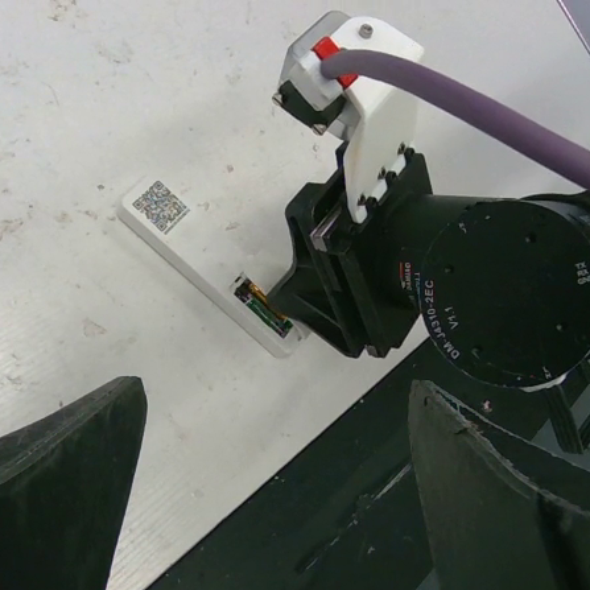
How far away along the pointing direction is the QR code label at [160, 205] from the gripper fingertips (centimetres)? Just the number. 20.9
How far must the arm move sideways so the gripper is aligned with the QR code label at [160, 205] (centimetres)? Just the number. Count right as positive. -8.4
